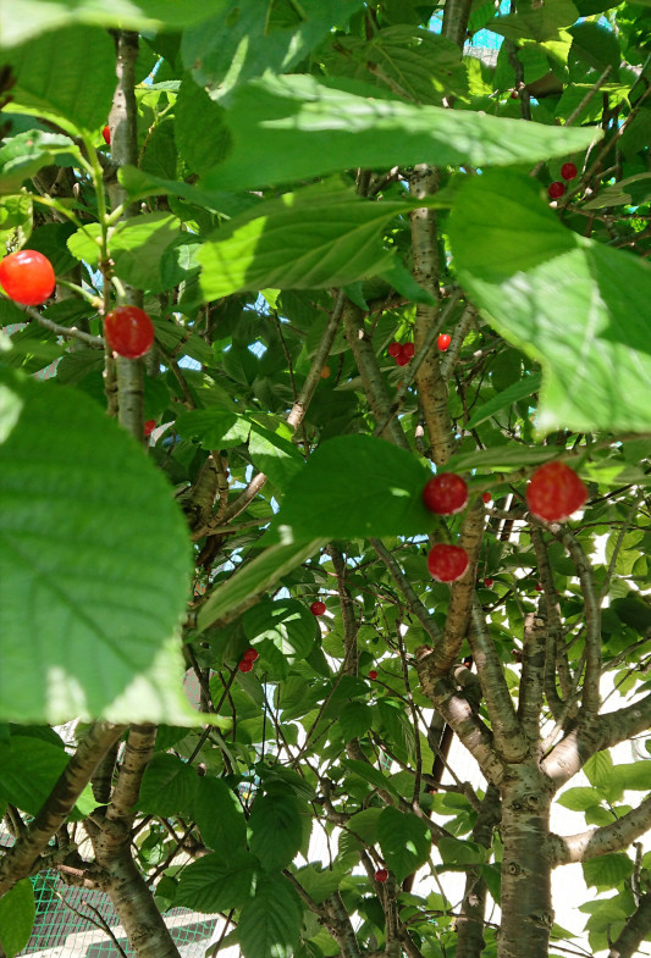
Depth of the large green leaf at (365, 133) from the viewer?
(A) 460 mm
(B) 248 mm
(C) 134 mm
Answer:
(B) 248 mm
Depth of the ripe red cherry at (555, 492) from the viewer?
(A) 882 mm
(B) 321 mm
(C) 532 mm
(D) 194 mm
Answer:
(B) 321 mm
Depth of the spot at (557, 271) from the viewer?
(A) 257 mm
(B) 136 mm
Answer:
(A) 257 mm
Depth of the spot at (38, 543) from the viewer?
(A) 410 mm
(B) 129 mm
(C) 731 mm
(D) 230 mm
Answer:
(D) 230 mm
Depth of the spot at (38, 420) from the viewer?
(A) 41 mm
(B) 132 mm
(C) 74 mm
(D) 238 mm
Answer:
(D) 238 mm
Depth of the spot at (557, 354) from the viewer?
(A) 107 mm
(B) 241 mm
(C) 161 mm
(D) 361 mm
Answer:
(B) 241 mm
